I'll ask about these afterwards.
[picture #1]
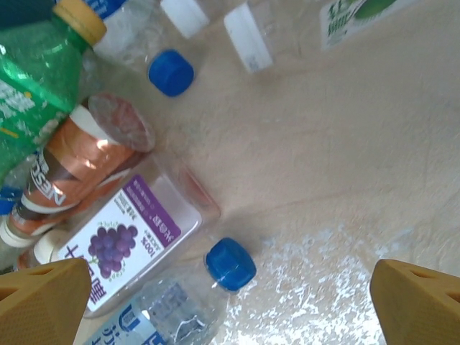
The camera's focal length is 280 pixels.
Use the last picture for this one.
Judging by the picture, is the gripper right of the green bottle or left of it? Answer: right
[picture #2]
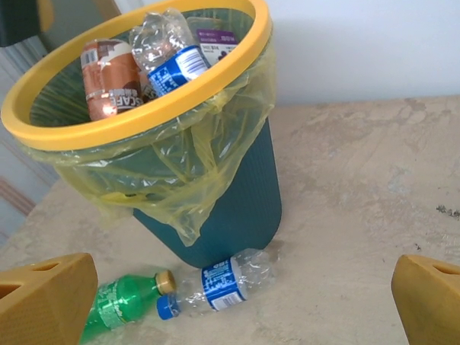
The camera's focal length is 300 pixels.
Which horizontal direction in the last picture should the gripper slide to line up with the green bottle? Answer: left
